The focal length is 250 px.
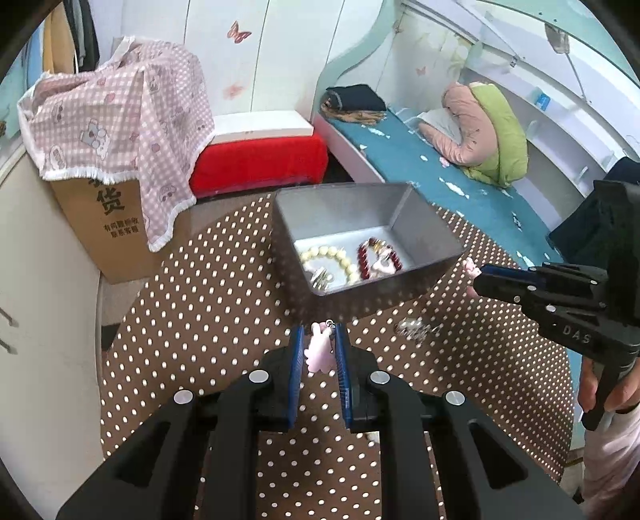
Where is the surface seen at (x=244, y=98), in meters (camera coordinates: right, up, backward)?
(-0.440, 0.969, -1.118)

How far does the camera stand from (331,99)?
1.136 metres

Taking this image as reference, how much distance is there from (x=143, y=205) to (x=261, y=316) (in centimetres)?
61.3

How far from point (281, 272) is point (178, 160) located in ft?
2.414

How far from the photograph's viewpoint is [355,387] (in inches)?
2.84

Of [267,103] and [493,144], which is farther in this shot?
[267,103]

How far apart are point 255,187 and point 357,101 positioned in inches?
29.38

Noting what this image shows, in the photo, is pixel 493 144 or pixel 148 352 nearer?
pixel 148 352

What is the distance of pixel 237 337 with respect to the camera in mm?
182

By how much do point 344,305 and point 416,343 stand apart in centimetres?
9.2

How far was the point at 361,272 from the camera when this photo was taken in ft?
0.778

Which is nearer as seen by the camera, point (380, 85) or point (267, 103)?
point (267, 103)

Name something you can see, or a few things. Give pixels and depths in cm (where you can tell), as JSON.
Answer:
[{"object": "pale pink rabbit charm", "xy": [318, 354], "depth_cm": 11.9}, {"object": "blue sheet", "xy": [460, 184], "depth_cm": 106.4}, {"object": "pink checked cloth", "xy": [116, 120]}, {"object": "dark red bead bracelet", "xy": [382, 256]}, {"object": "red stool", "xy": [260, 160], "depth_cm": 114.0}, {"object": "grey open box", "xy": [424, 256]}]

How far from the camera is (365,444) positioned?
0.149 m

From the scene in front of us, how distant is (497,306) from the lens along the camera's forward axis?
25.3cm

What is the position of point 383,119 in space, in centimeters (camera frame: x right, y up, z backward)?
(40.4, 96.3, -136.2)

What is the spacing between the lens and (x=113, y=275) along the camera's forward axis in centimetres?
81.5

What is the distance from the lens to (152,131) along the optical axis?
0.453 metres
